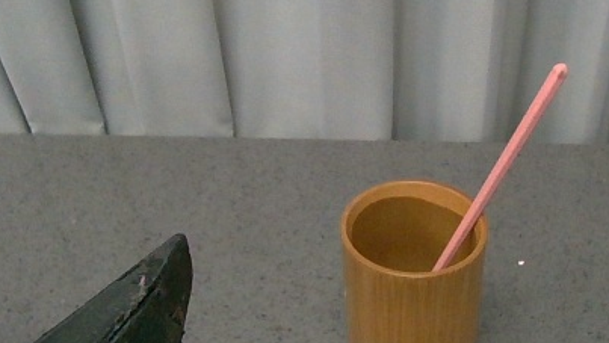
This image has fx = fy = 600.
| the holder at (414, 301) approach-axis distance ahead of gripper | 5.8 inches |
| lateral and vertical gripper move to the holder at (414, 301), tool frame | right by 0.4 inches, down by 6.8 inches |
